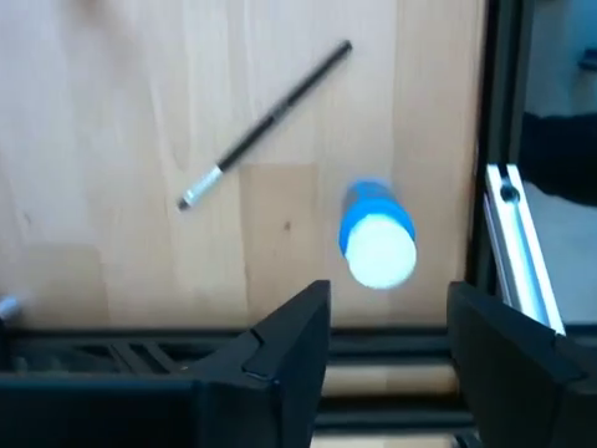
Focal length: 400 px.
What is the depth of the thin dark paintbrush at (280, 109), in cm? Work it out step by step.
Actual size ≈ 14.1 cm
Edges: (179, 209), (350, 42)
Size in pixels = sqrt((350 - 179)^2 + (209 - 42)^2) = 239 px
Depth = focal length * actual size / size in pixels = 400 * 14.1 / 239 = 23.6 cm
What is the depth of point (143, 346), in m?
0.246
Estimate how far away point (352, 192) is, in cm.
24.7
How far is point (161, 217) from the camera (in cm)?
24.8
